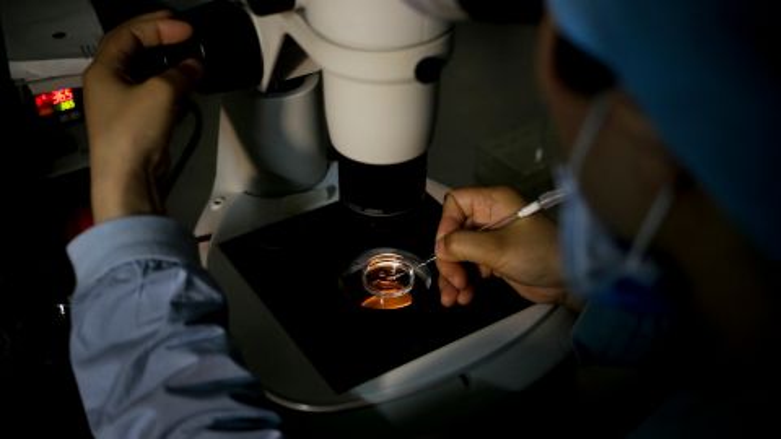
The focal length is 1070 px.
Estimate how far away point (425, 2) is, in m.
0.588
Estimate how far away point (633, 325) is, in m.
0.689
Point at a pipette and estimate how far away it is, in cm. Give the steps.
Pixel: (519, 213)
Edges: (415, 265), (565, 192)
Size in pixels = √((565 − 415)² + (265 − 192)²) = 167 px
Physical size ≈ 11.7 cm
Depth = focal length × physical size ÷ size in pixels = 1070 × 11.7 ÷ 167 = 75.0 cm
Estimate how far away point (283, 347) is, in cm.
71.5
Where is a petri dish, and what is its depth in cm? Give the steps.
Pixel: (386, 278)
Edges: (344, 278), (430, 277)
Size in pixels = √((430 − 344)² + (278 − 277)²) = 86 px
Physical size ≈ 6.2 cm
Depth = focal length × physical size ÷ size in pixels = 1070 × 6.2 ÷ 86 = 77.1 cm
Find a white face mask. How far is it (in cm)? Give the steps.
Pixel: (601, 246)
Edges: (591, 106), (628, 308)
Size in pixels = √((628 − 591)² + (308 − 106)²) = 205 px
Physical size ≈ 10.8 cm
Depth = focal length × physical size ÷ size in pixels = 1070 × 10.8 ÷ 205 = 56.4 cm
